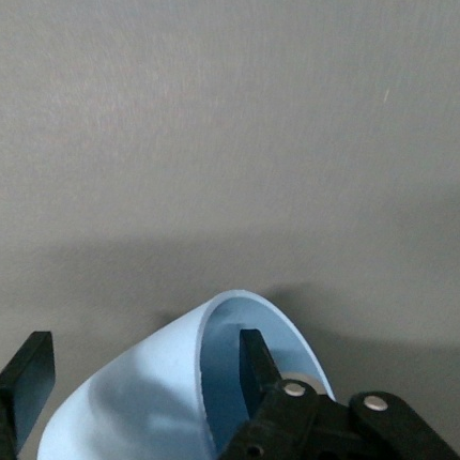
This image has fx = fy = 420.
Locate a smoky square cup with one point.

Not in view

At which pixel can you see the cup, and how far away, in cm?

(150, 397), 11.7 cm

